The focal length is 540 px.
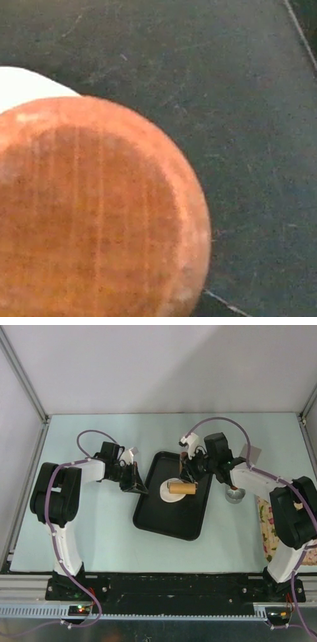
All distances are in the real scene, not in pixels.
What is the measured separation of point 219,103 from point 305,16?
0.159 ft

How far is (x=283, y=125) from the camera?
23.9 cm

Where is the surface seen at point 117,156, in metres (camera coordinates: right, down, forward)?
(-0.006, 0.000, 0.075)

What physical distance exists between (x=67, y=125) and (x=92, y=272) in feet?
0.066

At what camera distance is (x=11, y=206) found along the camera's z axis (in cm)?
7.1

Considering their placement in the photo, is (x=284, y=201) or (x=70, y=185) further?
(x=284, y=201)

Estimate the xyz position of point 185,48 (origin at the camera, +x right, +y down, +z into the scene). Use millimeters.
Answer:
(10, -47, 239)

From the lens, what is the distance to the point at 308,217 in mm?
236

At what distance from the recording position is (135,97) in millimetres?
237

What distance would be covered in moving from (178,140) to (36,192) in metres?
0.166

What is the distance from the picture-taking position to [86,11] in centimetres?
23.8

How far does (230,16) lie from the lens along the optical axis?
0.242 meters

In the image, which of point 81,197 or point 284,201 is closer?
point 81,197

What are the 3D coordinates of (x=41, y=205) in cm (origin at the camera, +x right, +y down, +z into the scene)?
(-1.6, 0.6, 7.2)

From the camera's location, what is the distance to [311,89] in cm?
24.1

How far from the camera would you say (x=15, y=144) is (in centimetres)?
7.3

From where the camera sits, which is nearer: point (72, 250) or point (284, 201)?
point (72, 250)

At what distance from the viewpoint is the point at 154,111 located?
0.776 ft
